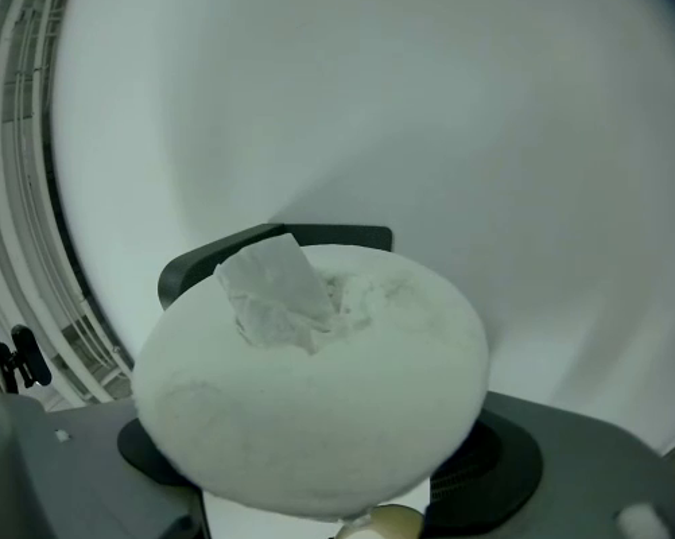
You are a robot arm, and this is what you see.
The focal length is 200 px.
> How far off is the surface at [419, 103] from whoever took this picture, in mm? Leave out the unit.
75
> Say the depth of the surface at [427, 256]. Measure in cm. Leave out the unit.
10.9
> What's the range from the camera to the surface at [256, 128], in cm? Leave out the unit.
9.5
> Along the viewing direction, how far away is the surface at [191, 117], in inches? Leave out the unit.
3.8
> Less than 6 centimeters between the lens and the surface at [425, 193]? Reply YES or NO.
NO
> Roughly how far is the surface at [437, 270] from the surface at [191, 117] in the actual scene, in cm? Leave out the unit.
18.0
